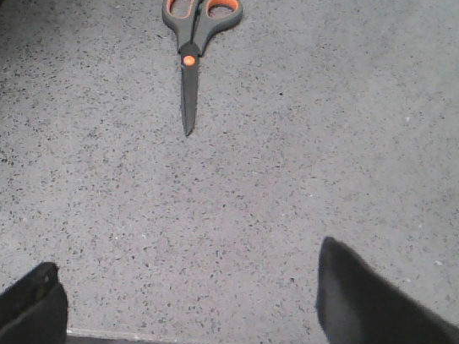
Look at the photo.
[request] Check whether the scissors sits less than 20 inches away from the jaw tips.
[reply] Yes.
